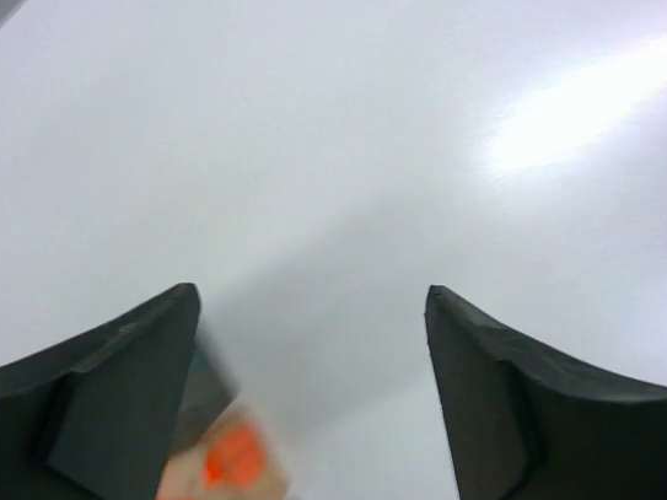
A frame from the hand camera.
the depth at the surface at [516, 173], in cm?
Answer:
30.7
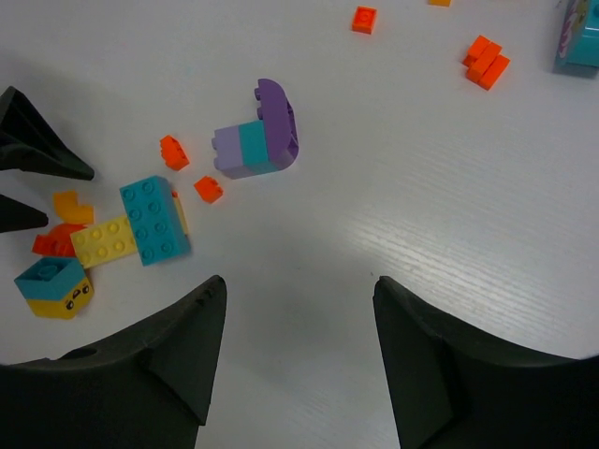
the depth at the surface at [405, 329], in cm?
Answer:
10.4
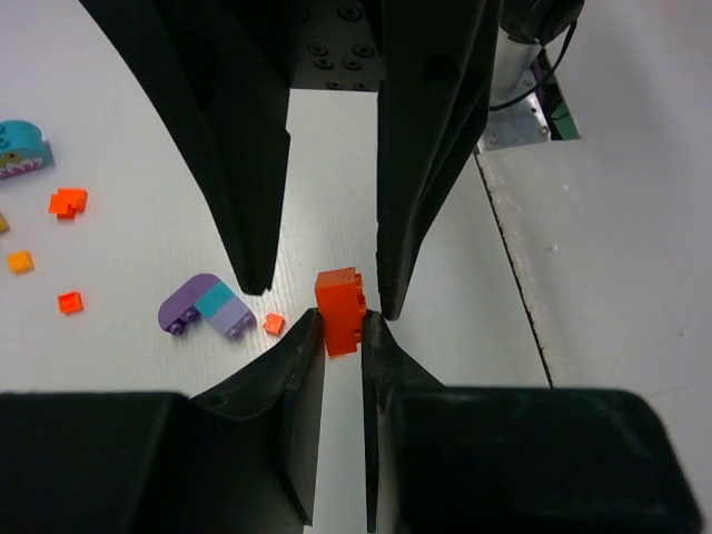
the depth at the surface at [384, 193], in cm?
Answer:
11.2
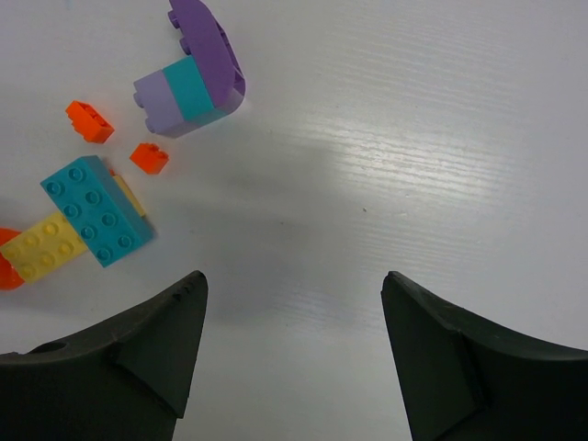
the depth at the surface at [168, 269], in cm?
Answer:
25.2
